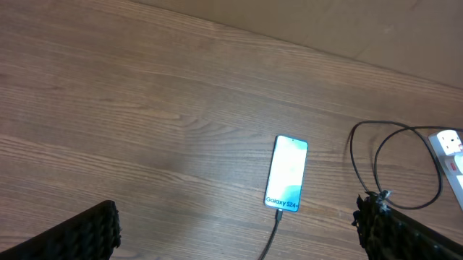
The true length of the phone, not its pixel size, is 0.155 m.
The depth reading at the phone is 0.504 m.
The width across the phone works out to 0.076 m.
